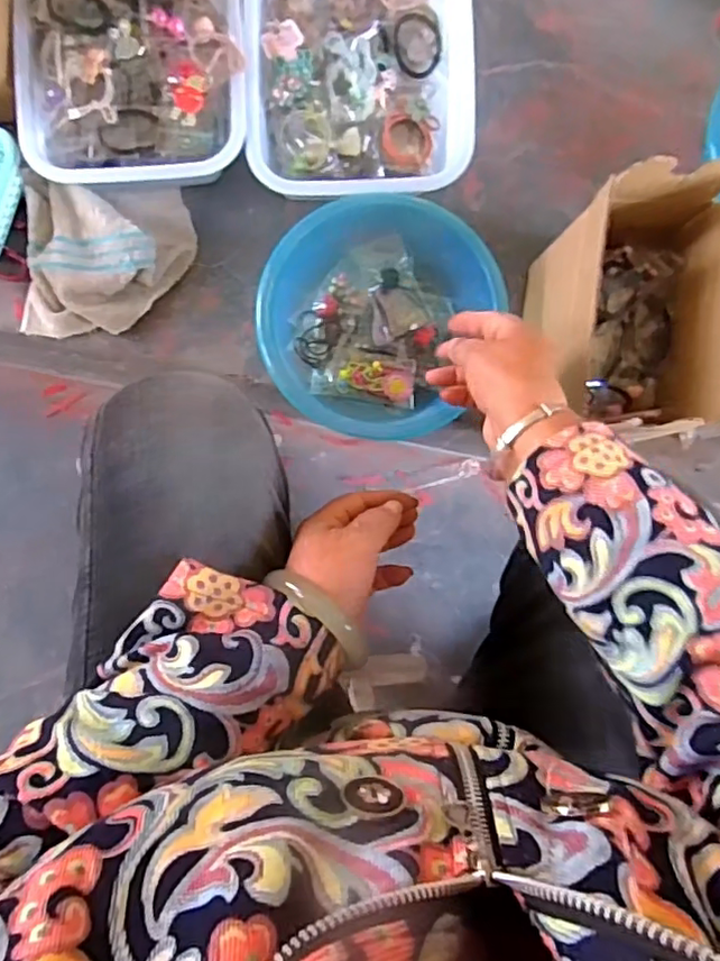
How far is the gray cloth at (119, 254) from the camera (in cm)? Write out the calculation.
Endpoints: (27, 254), (197, 254)
True size: about 16.9 cm
Size in pixels = 197 - 27 = 170 px
Focal length: about 650 px
Distance = focal length * true size / size in pixels = 650 * 16.9 / 170 = 64.6 cm
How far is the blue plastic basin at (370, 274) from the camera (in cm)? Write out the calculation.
Endpoints: (253, 310), (507, 310)
True size: about 24.4 cm
Size in pixels = 507 - 253 = 254 px
Distance = focal length * true size / size in pixels = 650 * 24.4 / 254 = 62.4 cm
